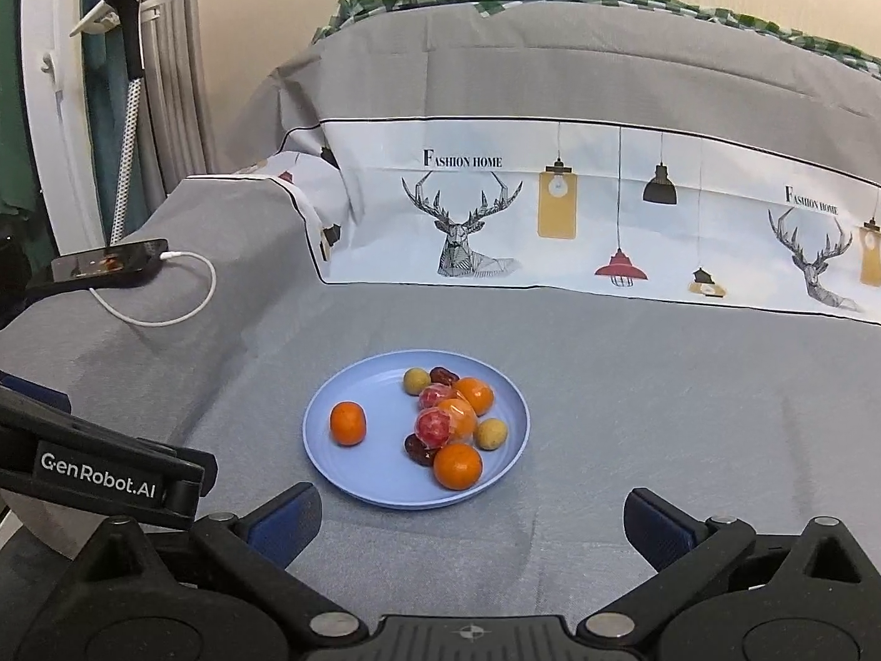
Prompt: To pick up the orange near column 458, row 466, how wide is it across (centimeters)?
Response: 3.8 cm

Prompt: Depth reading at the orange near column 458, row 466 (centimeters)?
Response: 35.1 cm

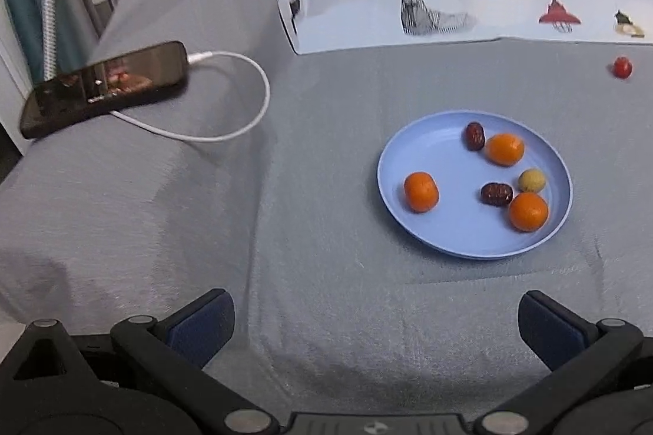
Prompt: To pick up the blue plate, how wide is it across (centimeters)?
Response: 19.5 cm

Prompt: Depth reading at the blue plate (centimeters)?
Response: 40.8 cm

